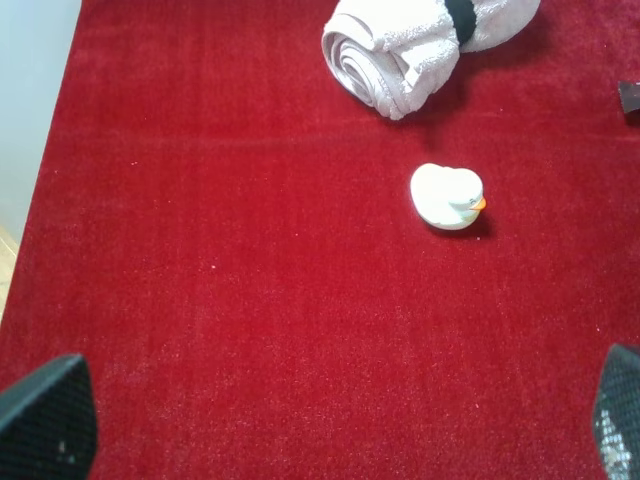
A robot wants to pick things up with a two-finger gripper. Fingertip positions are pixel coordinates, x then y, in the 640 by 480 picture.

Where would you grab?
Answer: [[393, 189], [496, 218]]

